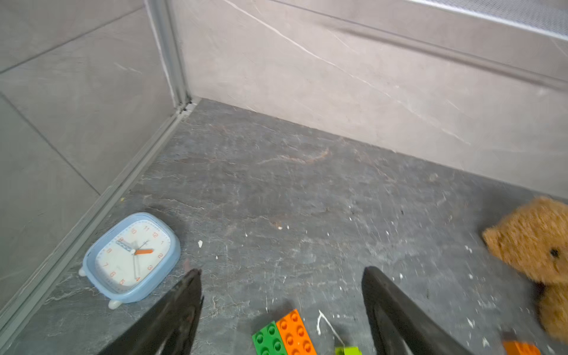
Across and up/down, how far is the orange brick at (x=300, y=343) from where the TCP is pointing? The move is 21 millimeters right and 204 millimeters down.
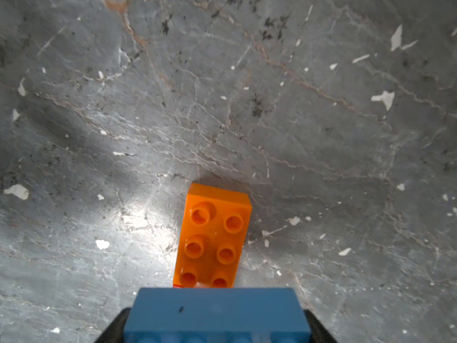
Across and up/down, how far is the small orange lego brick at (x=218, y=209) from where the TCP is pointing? The move is 2 millimeters left and 30 millimeters up.
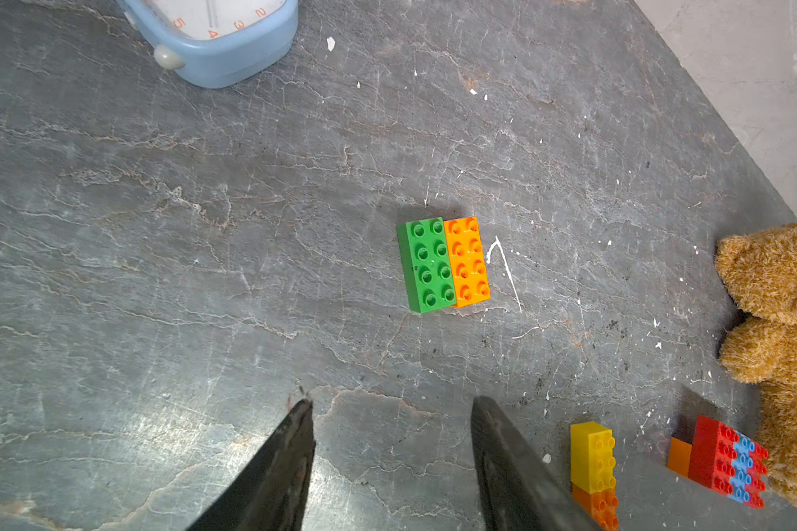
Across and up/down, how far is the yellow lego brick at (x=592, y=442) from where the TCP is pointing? The move is 177 millimeters right and 181 millimeters down.
